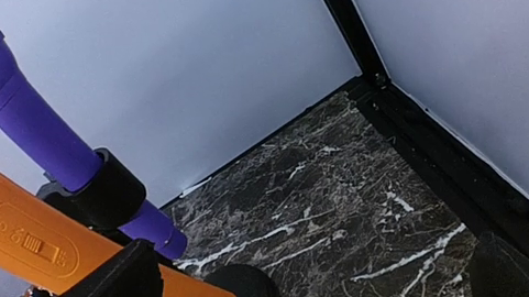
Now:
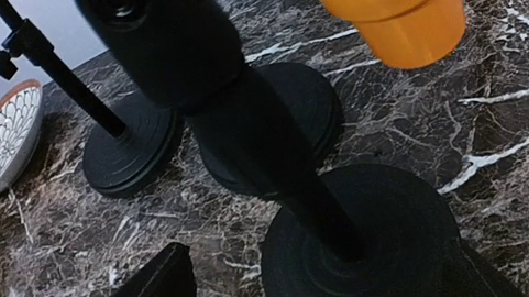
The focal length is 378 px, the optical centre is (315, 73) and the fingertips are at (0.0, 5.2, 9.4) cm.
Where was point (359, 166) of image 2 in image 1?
out of view
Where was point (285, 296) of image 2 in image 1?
out of view
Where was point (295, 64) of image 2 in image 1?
[243, 261]
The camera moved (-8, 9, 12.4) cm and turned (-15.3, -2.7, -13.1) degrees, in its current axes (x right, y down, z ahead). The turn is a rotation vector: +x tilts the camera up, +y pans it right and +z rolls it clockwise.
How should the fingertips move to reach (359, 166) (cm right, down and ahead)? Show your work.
Same point in image 1: out of view, so can't triangulate
Estimated depth ≈ 21.4 cm
Right of the camera = (x − centre x) × depth / focal length = (359 − 315) × 21.4 / 378 = 2.5 cm
Down from the camera = (y − centre y) × depth / focal length = (166 − 73) × 21.4 / 378 = 5.3 cm
From the fingertips = (right, down, depth) − fingertips = (2.5, 5.3, 21.4) − (0.0, 5.2, 9.4) = (2.5, 0.1, 12.0) cm
Between the fingers? no
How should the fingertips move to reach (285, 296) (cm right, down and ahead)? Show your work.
Same point in image 1: out of view, so can't triangulate
Estimated depth ≈ 17.5 cm
Right of the camera ≈ -1.6 cm
Down from the camera ≈ 11.7 cm
From the fingertips = (right, down, depth) − fingertips = (-1.6, 11.7, 17.5) − (0.0, 5.2, 9.4) = (-1.6, 6.5, 8.1) cm
Between the fingers? no
